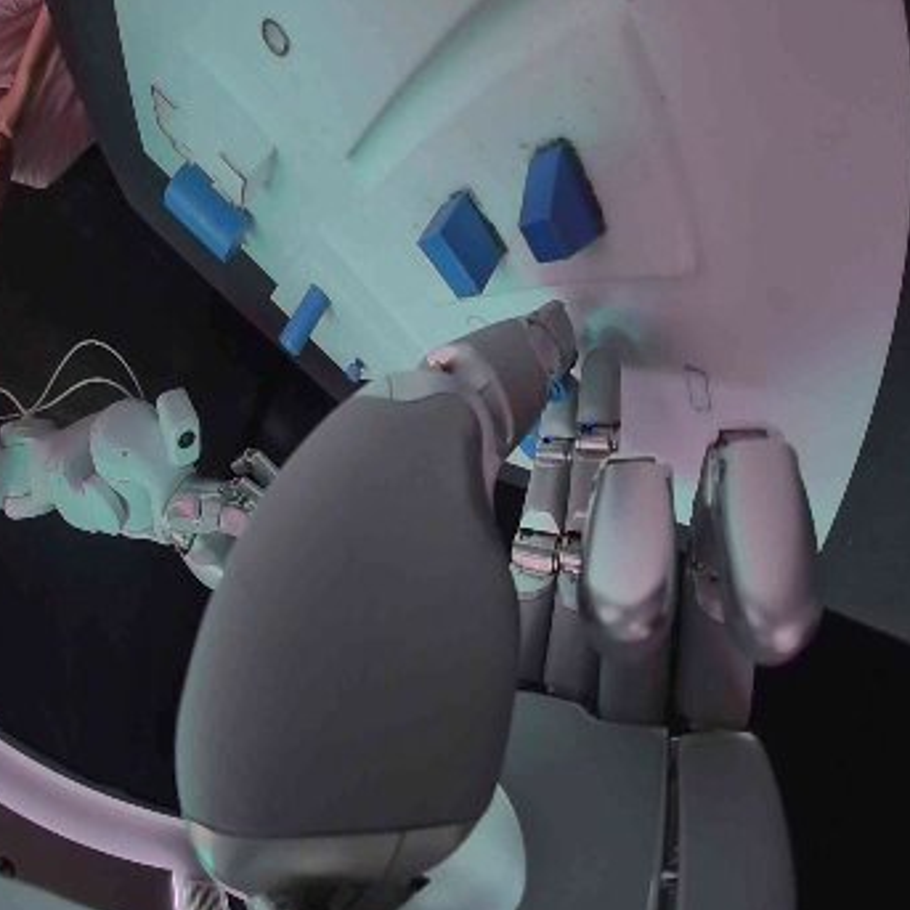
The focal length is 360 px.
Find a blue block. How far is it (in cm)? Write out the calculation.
Location: (561, 213)
Opposite edges: (533, 158), (575, 250)
Size in pixels = √((575 - 533)² + (250 - 158)²) = 101 px
Physical size ≈ 2.1 cm
Distance from the camera = focal length · physical size / size in pixels = 360 · 2.1 / 101 = 7.5 cm
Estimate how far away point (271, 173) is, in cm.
14.1
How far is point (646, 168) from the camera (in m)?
0.061
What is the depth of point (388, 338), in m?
0.218
